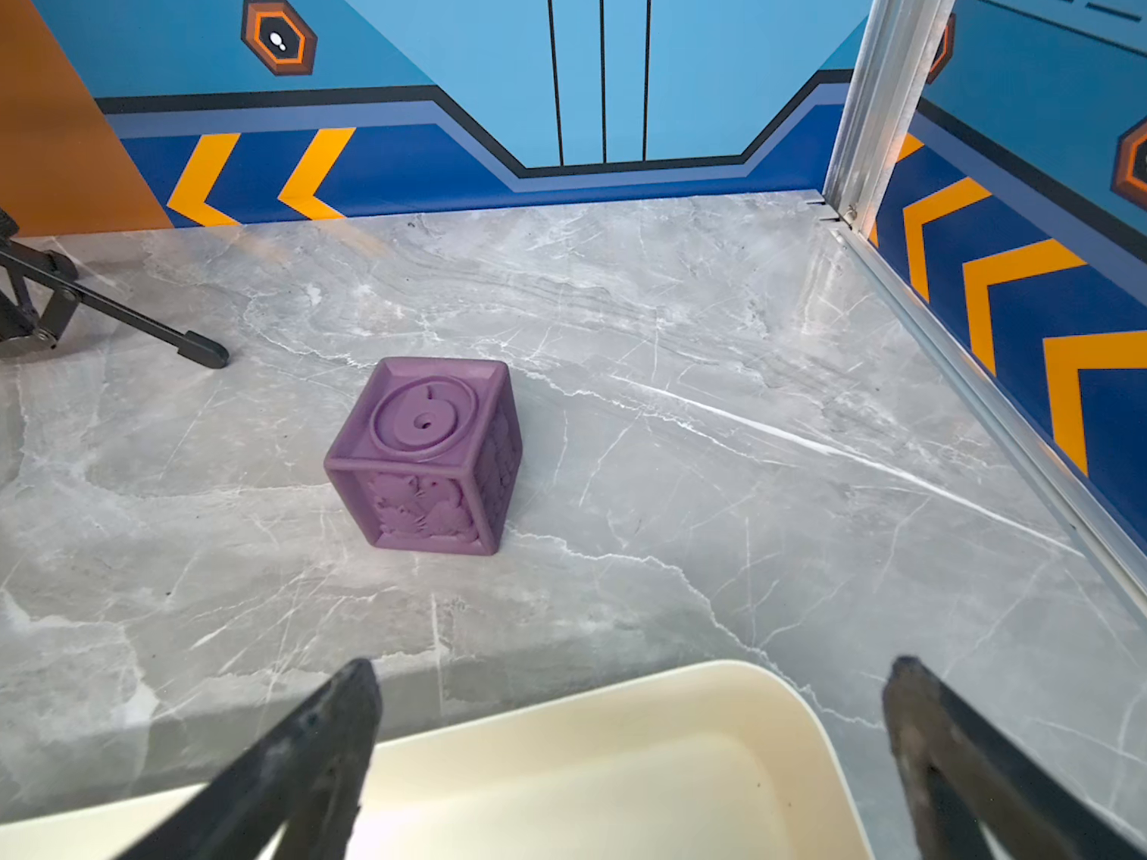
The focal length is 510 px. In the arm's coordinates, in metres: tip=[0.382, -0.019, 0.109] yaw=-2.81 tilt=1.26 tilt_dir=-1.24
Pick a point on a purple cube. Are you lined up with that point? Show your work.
Purple cube: at (423, 460)
Going straight down, the gripper lands at: (630, 795)
Offset right in the picture ≈ -0.077 m
Offset up in the picture ≈ 0.085 m
Picture right, in the arm's axes = (cos(yaw), sin(yaw)) = (cos(-2.81), sin(-2.81)) = (-0.946, -0.326)
Picture up, in the arm's axes = (-sin(yaw), cos(yaw)) = (0.326, -0.946)
Move = offset right × picture right + offset up × picture up = -0.077 × (-0.946, -0.326) + 0.085 × (0.326, -0.946) = (0.101, -0.055) m
Goal = tip + move = (0.382, -0.019) + (0.101, -0.055) = (0.483, -0.074) m
Distance to move = √(0.101² + (-0.055)²) = 0.115 m
Lined up (within 0.02 m)? 0.115 ≥ 0.02, so no
